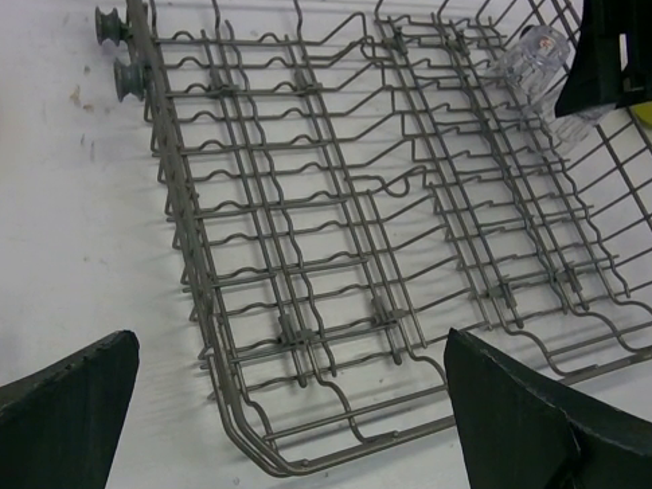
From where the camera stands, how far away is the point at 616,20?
42.0cm

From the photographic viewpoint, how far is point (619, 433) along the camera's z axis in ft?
0.250

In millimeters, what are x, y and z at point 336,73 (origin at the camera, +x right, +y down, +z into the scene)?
(10, -170, 531)

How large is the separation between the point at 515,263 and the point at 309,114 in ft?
0.790

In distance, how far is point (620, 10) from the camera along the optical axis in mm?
416

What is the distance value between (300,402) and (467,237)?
8.95 inches

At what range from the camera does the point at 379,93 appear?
21.28 inches

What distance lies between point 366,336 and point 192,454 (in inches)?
6.26

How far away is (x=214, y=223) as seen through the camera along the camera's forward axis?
16.35 inches

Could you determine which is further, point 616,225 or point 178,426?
point 616,225

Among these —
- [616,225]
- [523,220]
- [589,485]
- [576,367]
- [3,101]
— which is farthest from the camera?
[616,225]

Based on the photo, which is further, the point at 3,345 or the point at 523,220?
the point at 523,220

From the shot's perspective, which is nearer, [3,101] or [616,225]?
[3,101]

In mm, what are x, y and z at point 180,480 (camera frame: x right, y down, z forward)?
(-95, 155, 332)

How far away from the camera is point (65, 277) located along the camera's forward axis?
14.21 inches

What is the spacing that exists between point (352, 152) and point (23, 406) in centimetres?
42.9

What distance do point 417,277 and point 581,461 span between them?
389mm

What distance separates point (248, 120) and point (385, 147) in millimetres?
135

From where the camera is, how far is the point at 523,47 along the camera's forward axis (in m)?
0.546

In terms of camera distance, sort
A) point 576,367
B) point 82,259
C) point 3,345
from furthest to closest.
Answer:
point 576,367, point 82,259, point 3,345

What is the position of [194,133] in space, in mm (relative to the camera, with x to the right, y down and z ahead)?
(-111, -93, 444)

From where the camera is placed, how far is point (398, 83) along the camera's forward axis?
1.820 ft

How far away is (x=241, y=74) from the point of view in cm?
48.7
